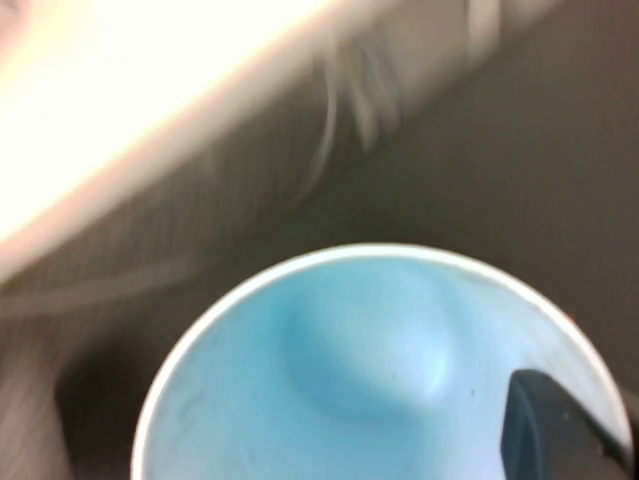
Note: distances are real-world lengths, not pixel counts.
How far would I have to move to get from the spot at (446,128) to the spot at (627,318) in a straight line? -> It's about 6 inches.
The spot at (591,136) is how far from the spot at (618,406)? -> Roughly 11 inches in a straight line.
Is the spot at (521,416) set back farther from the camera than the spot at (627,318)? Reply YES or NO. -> NO
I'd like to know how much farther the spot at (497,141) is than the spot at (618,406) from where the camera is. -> The spot at (497,141) is farther by 10 inches.
